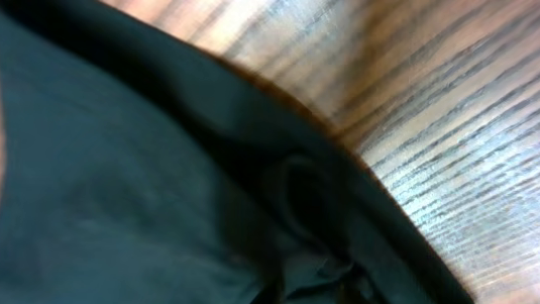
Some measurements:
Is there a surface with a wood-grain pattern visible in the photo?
Yes, there is.

Distance the end effector must still advance to draw level with the point at 111,203 in inches? Return JSON.
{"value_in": 1.3}

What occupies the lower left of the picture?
It is a piece of dark, bluish-black fabric.

How much do the fingers need to go left or right to get in line with the point at 111,203 in inches? Return JSON. Positive means right.
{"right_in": -2.9}

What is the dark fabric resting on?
The dark fabric is resting on a brown surface with a wood-grain look.

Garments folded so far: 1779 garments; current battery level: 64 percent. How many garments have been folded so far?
A total of 1779 garments have been folded so far.

